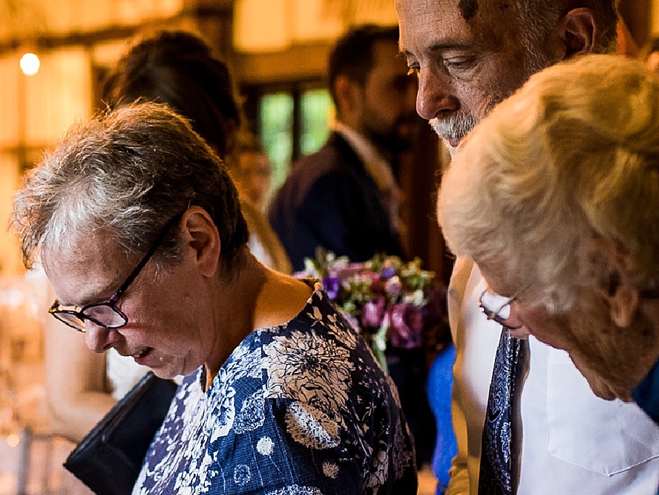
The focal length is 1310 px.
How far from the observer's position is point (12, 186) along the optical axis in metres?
12.5

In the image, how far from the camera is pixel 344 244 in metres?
3.19

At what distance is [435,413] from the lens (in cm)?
243

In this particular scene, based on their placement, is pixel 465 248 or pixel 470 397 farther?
pixel 470 397

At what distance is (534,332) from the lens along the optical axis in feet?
3.75

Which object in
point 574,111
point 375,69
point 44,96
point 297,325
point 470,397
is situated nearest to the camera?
point 574,111

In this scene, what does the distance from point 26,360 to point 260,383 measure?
21.1ft

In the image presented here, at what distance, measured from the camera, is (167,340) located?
1.50m

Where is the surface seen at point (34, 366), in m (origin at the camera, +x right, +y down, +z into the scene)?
(-1.48, 0.60, 6.47)

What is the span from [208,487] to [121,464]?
46cm

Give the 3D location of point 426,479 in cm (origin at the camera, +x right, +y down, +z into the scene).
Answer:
(26, 62, 357)

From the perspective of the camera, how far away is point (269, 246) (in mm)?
2515

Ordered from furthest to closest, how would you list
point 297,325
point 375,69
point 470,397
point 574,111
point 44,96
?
point 44,96 → point 375,69 → point 470,397 → point 297,325 → point 574,111

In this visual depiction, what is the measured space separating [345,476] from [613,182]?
0.48 meters

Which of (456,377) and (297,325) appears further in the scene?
(456,377)

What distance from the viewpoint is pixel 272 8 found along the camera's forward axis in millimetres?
9649

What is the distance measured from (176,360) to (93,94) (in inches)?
399

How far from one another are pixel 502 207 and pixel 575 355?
0.56 ft

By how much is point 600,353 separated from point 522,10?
2.07 feet

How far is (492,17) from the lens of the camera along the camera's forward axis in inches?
64.5

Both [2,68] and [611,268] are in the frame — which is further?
[2,68]

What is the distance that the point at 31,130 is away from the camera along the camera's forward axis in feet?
39.8

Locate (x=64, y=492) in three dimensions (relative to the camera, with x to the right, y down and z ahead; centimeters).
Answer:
(-80, 75, 390)
